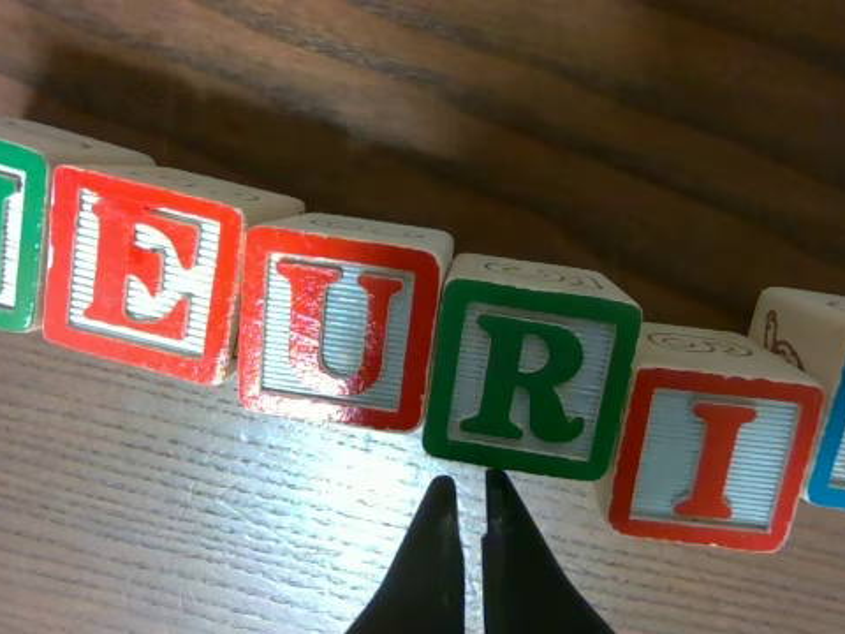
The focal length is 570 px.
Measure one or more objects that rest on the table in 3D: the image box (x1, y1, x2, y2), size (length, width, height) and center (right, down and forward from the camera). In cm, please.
1. wooden alphabet block: [599, 324, 824, 551]; [3.1, 2.9, 3.1]; [4.7, 1.8, 10.1] cm

